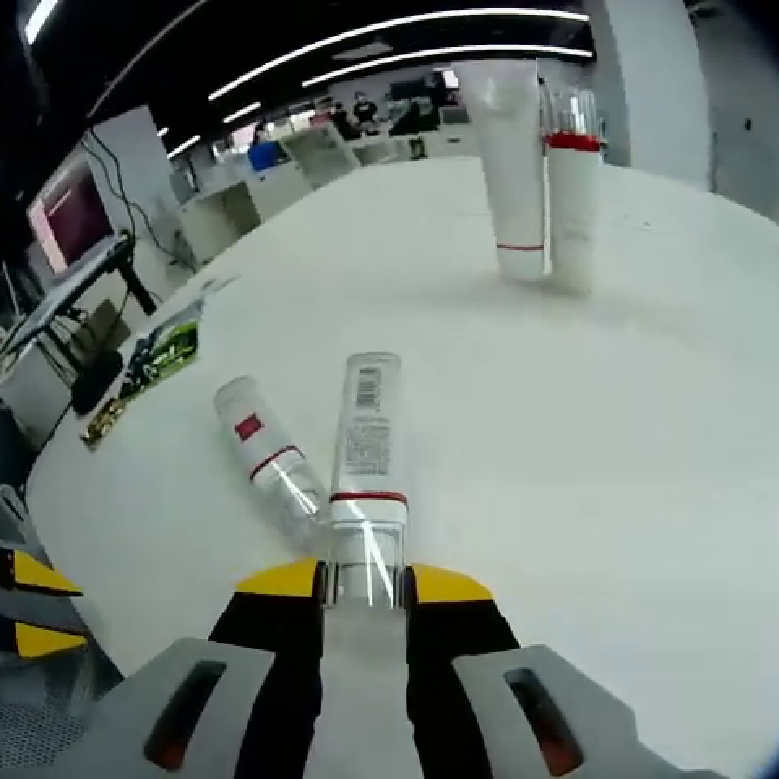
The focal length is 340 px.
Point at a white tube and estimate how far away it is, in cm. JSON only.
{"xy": [367, 495], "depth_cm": 11.3}
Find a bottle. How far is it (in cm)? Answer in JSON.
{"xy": [281, 474], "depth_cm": 15.1}
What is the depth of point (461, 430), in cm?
17.5
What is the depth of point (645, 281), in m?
0.22
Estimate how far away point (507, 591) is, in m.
0.12
